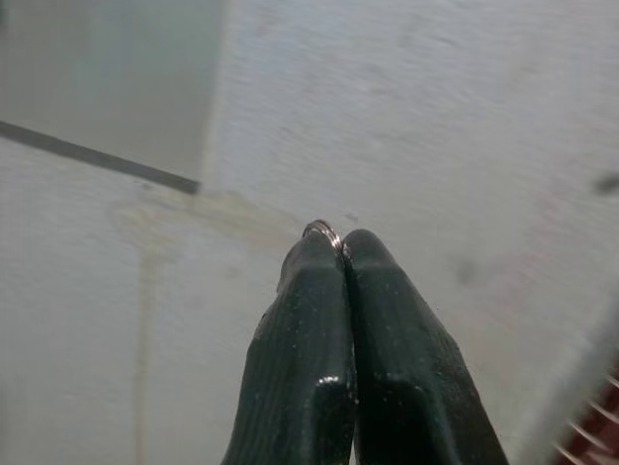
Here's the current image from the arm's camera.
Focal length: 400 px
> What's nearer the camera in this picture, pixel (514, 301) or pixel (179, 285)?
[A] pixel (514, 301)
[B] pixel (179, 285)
A
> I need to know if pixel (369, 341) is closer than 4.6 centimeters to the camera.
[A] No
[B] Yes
A
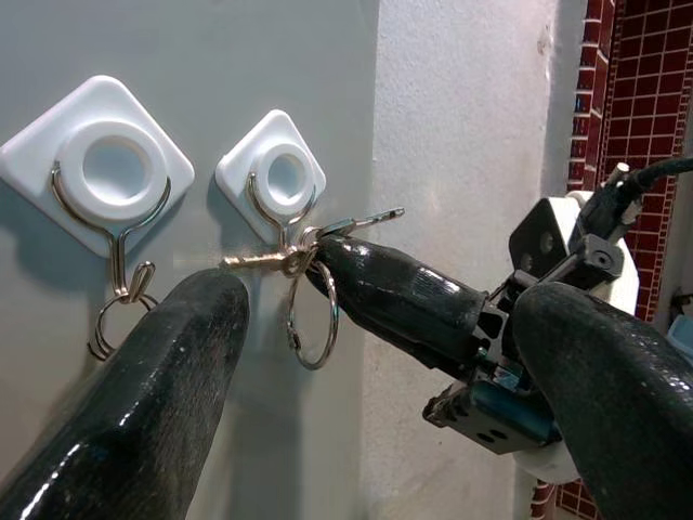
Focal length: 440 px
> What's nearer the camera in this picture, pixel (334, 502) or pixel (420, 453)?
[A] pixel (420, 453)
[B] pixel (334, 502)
B
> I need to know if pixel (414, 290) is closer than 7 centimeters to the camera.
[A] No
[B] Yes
A
